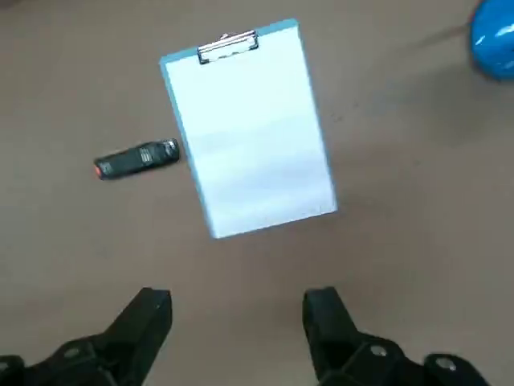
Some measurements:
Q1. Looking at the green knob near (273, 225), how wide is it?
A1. This image doesn't seem to have a green knob in it.

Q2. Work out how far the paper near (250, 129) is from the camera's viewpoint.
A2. 50.0cm

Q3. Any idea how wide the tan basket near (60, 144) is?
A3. There isn't a tan basket in this view.

